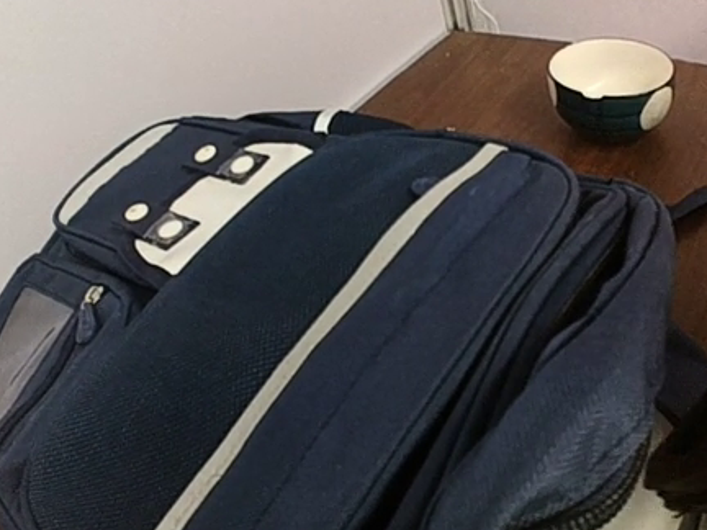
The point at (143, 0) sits 412 mm from the camera.
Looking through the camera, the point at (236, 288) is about 220 mm away.
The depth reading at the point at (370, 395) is 162 mm.
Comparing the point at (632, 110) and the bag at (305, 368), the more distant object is the point at (632, 110).
